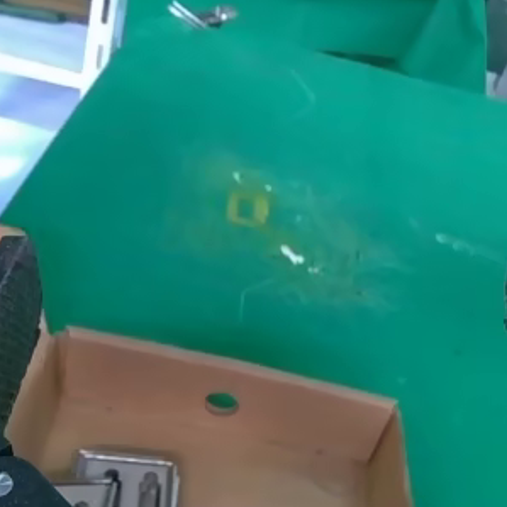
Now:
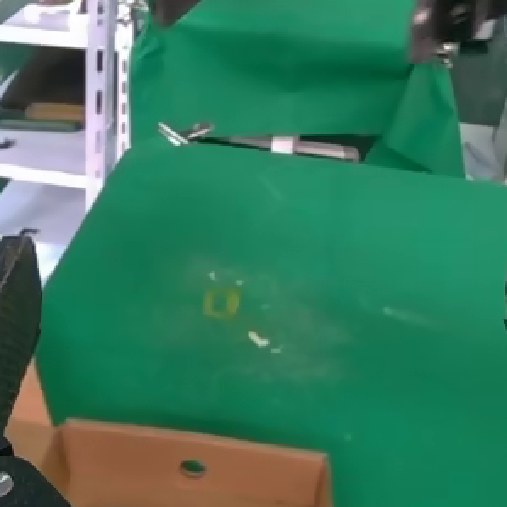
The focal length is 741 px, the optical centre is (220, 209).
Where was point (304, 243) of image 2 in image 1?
[343, 152]
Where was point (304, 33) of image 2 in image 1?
out of view
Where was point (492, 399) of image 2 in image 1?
out of view
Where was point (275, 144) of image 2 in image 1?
hidden
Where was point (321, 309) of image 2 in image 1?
[364, 228]
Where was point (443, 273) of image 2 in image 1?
[500, 204]
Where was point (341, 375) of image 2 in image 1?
[391, 307]
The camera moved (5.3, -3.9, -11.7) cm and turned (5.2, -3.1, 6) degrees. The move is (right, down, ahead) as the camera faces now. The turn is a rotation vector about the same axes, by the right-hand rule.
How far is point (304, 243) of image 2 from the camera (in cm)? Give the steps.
Same point in image 1: (343, 152)
Lens distortion: small
Corrected for the turn = (343, 152) rotated by (-5.2, 3.1, -6) degrees = (381, 204)
Shift in x = 381 - 304 = 77 px
Pixels from centre = 381 - 220 = 161 px
Depth = (focal length · move right - pixels from centre · move ahead) / shift = (741 · 5.3 - 161 · (-11.7)) / 77 = (3927.3 - (-1883.7)) / 77 = 5811 / 77 = 75.5 cm
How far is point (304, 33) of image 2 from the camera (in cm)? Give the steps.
Same point in image 1: out of view, so can't triangulate
Estimated depth ≈ 131.8 cm
